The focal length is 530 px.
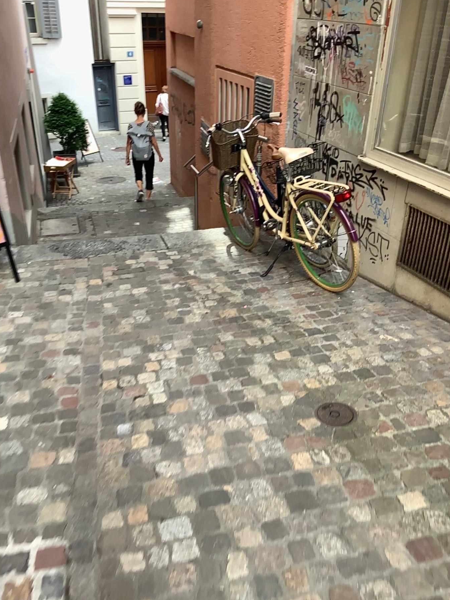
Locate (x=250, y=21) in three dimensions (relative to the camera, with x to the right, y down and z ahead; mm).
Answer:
(212, -2320, 4383)

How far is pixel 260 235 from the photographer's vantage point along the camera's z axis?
14.7 ft

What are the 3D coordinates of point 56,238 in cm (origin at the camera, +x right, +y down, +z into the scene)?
(-155, -56, 487)

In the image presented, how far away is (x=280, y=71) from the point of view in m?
4.30

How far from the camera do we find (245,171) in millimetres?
4069

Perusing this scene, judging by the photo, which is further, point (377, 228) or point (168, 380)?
point (377, 228)

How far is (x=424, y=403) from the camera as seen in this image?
7.93 ft

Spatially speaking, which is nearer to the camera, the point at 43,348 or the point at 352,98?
the point at 43,348

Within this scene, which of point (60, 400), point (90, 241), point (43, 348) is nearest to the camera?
point (60, 400)

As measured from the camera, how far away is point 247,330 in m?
3.16

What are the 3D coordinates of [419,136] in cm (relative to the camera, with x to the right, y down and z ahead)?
(127, -107, 344)

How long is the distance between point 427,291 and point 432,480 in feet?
5.18

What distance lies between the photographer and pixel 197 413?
2.44 metres

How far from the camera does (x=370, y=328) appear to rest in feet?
10.3

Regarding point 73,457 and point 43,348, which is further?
point 43,348

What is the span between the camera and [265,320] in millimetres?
3277

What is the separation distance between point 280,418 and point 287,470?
0.34 meters

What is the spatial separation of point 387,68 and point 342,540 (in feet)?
9.73

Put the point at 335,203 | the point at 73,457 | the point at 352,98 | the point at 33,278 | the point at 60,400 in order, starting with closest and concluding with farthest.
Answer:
1. the point at 73,457
2. the point at 60,400
3. the point at 335,203
4. the point at 352,98
5. the point at 33,278

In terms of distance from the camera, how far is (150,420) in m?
2.39

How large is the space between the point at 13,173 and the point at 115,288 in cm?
157

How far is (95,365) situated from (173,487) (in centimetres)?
103

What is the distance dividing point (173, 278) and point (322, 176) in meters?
1.40
